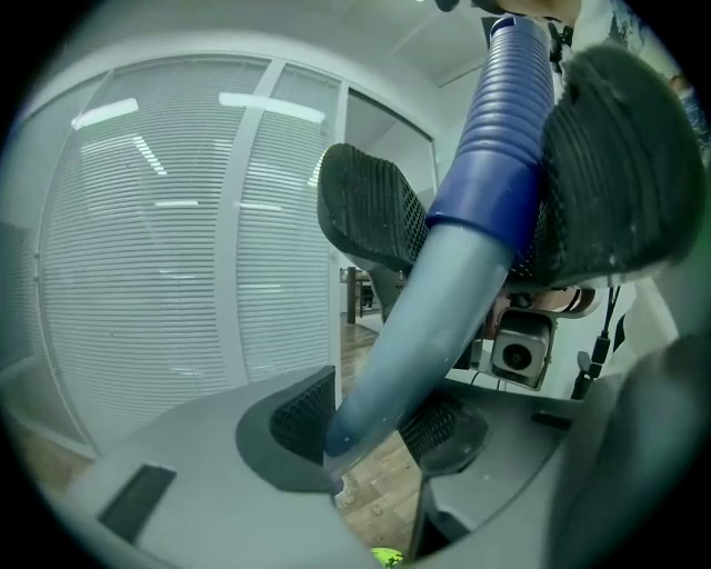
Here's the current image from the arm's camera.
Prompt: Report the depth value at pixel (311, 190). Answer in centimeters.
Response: 77.7

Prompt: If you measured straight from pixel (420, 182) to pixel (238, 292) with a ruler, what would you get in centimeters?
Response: 250.3

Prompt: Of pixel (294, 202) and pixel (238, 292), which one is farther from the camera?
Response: pixel (294, 202)

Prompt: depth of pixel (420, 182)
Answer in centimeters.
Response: 211.0

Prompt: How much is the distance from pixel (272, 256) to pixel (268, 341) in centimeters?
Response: 39.9

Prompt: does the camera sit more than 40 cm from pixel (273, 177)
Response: Yes.

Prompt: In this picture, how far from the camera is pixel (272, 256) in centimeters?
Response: 70.5

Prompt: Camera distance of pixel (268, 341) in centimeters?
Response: 70.5

